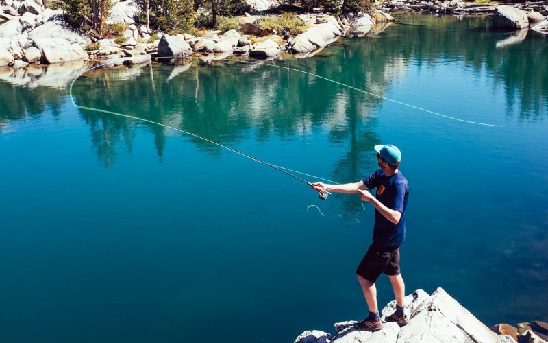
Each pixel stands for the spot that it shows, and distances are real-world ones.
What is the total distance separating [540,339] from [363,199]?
11.4ft

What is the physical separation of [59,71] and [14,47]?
14.4ft

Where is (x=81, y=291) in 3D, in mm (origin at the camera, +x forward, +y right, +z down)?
(9781, -3616, 2254)

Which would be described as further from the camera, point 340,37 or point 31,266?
point 340,37

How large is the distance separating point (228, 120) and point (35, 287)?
1116cm

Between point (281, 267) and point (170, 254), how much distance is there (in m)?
2.38

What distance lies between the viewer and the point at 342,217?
12414 mm

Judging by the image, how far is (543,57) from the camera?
30.0 m

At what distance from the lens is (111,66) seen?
30.3m

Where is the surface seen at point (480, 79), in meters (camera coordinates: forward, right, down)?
(25.08, 9.93, -4.40)

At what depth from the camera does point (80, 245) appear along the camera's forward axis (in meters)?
11.4

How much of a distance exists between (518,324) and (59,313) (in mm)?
7829

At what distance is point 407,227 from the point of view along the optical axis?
461 inches

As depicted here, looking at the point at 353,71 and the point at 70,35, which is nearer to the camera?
the point at 353,71

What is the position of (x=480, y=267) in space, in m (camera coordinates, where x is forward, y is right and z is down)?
(10.30, 4.08, 1.89)

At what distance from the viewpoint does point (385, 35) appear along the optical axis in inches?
1596

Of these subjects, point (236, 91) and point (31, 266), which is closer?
point (31, 266)

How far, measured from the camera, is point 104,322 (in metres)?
8.94

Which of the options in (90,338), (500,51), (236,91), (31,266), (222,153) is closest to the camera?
(90,338)

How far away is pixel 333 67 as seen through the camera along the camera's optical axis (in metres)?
29.5

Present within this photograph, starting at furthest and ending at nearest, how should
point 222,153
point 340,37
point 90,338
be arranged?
point 340,37 > point 222,153 > point 90,338

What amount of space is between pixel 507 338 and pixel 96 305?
6738 mm

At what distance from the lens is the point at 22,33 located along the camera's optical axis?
113 ft
